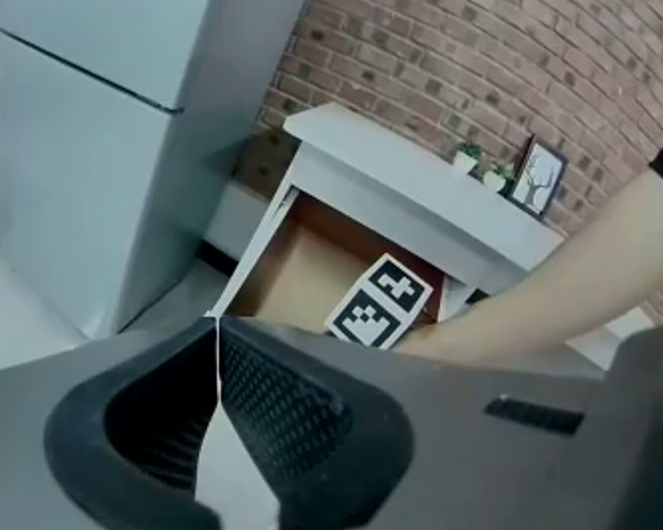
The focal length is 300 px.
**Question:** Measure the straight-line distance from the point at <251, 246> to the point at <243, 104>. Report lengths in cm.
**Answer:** 36.7

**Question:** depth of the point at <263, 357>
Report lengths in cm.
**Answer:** 8.7

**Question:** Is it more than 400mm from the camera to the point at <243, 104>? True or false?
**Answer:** true

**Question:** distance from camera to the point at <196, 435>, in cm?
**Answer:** 9.8

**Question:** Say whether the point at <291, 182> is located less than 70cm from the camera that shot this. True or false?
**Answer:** true

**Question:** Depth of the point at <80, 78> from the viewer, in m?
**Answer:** 0.278

